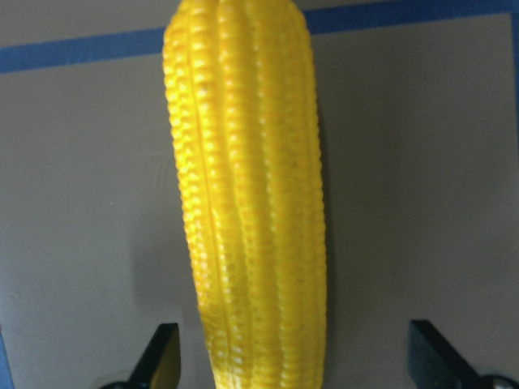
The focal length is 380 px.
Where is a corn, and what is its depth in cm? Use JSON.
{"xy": [240, 79], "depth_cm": 11.1}
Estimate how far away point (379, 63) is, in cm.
15.8
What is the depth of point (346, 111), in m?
0.159
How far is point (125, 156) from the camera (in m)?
0.156
